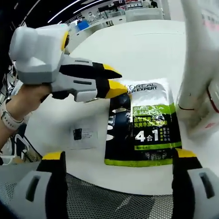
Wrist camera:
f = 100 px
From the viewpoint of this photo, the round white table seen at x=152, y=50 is 237 millimeters away.
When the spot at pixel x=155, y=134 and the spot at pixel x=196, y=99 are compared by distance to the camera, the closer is the spot at pixel x=196, y=99.
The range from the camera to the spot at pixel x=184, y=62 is 171 millimeters.
